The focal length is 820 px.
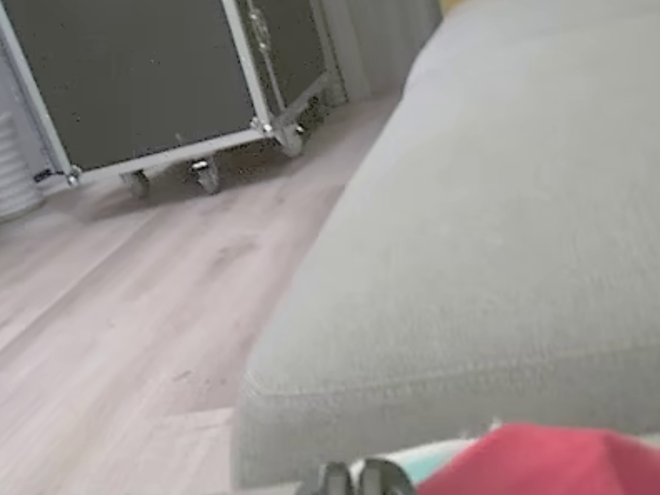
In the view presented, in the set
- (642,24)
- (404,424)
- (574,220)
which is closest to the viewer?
(404,424)

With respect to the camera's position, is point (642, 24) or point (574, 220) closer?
point (574, 220)

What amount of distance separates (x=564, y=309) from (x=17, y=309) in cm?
184.9

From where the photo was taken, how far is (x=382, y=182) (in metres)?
0.844

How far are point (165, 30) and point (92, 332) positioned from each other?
108.8cm

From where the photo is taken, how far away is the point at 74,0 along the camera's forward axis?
2.545 meters

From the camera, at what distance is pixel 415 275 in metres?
0.588

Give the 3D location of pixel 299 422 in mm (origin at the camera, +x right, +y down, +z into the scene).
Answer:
(-20, 112, 521)

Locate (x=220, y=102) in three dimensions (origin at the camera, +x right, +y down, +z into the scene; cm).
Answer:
(-32.1, -41.2, 256.9)

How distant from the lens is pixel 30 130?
373.6cm

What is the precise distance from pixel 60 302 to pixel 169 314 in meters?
0.435

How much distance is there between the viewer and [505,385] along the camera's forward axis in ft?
1.588

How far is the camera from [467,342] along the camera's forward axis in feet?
1.667

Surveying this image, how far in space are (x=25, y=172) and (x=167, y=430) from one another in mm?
2286

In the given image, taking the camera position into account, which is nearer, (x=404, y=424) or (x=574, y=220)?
(x=404, y=424)

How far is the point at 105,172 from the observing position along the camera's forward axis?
2.715m

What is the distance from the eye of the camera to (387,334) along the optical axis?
1.762 ft

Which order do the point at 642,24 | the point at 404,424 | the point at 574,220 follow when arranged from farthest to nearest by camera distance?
1. the point at 642,24
2. the point at 574,220
3. the point at 404,424

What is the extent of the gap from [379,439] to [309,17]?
286.9cm

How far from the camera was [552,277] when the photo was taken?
52.9 centimetres

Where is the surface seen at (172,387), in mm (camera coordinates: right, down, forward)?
(-271, 239, 1402)

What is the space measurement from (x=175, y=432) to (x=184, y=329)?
0.418 m
